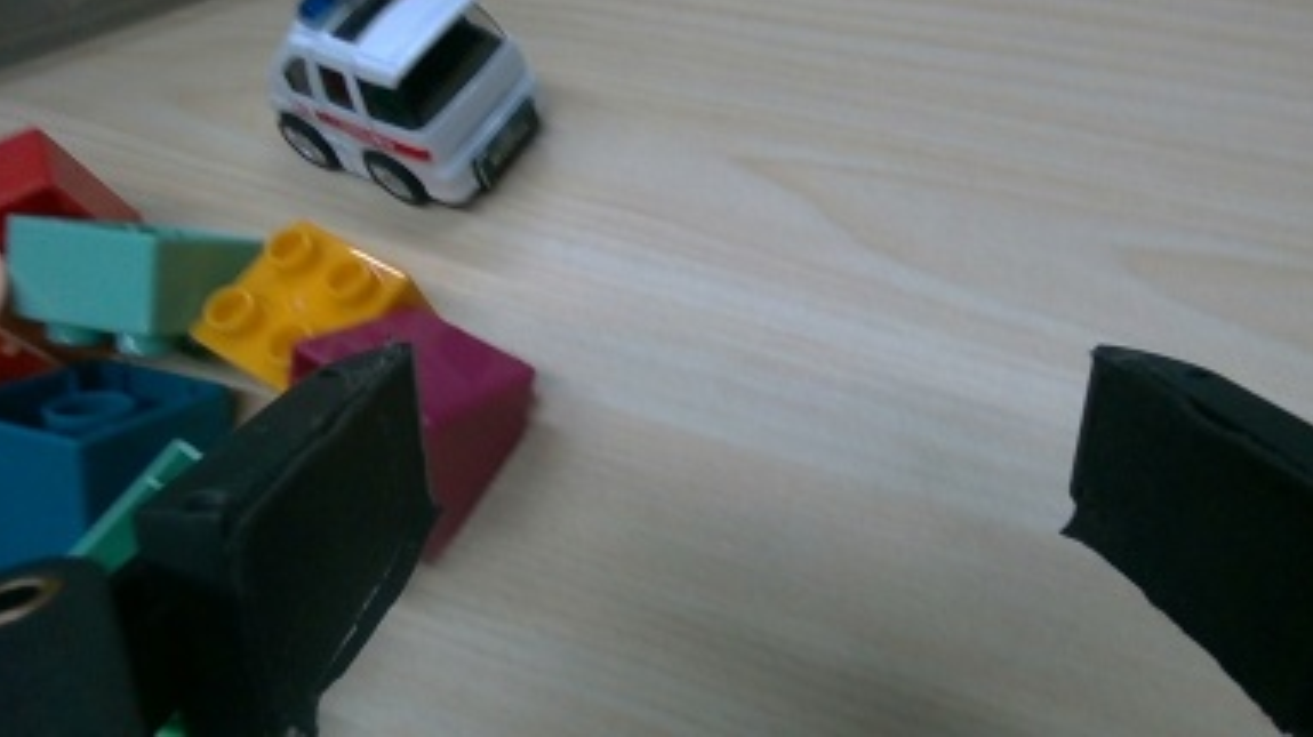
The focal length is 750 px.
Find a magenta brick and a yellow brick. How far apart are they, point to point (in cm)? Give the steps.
Magenta brick: at (461, 395), depth ≈ 12.6 cm
Yellow brick: at (299, 296), depth ≈ 14.6 cm
Offset in the image plane ≈ 4.2 cm
Depth offset = 14.6 − 12.6 = 2.0 cm
Straight-line distance = √(offset in the image plane² + depth offset²) = √(4.2² + 2.0²) = 4.7 cm
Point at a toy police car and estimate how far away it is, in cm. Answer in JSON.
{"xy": [409, 77], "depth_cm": 15.6}
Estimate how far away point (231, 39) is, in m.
0.21
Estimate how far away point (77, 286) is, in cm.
13.6
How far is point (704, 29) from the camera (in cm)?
20.3
